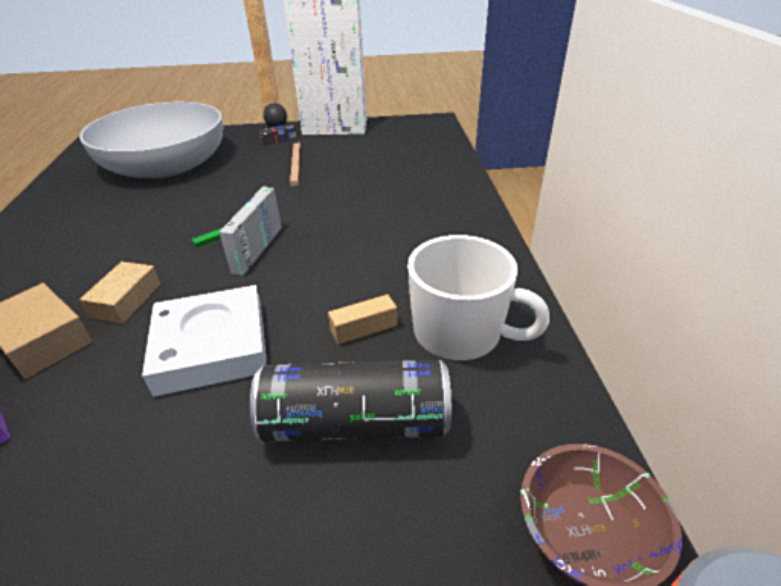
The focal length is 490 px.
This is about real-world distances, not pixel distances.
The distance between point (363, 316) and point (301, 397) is 11.6 centimetres.
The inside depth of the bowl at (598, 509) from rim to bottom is 2.1 centimetres.
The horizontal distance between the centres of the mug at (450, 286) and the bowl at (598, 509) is 19.2 centimetres.
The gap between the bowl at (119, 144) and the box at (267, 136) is 5.8 centimetres.
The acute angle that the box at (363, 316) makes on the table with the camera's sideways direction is 24 degrees.
